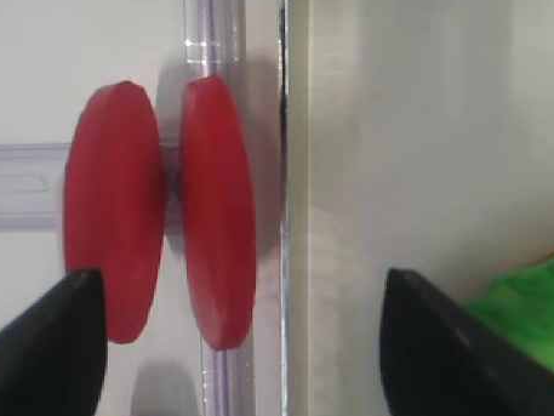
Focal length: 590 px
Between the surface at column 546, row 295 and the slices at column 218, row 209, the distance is 0.12 meters.
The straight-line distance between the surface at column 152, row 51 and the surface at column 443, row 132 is 0.11 meters.
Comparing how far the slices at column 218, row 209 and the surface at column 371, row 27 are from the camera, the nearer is the slices at column 218, row 209.
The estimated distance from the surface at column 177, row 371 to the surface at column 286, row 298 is 0.06 meters.
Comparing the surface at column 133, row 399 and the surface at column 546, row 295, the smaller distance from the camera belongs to the surface at column 546, row 295.
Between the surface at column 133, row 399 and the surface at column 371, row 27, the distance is 0.18 meters.
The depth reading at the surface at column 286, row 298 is 0.24 meters.
